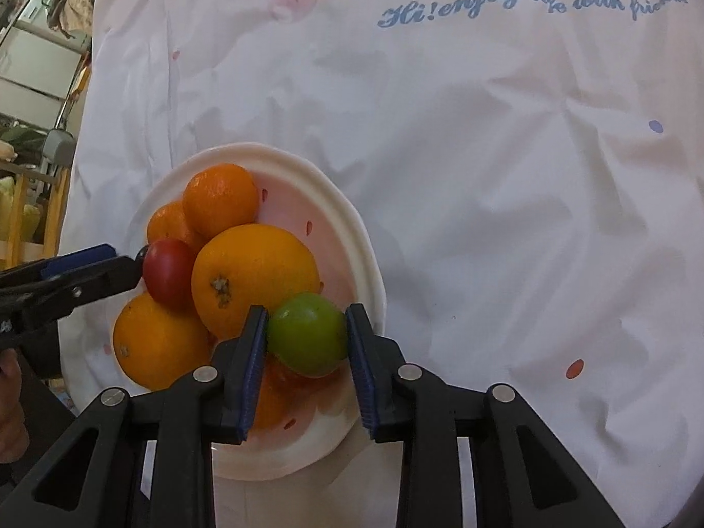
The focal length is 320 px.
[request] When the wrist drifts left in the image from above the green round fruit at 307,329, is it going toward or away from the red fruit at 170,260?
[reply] toward
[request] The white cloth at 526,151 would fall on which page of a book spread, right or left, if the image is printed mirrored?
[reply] left
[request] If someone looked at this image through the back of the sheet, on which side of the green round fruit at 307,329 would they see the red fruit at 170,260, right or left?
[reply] right
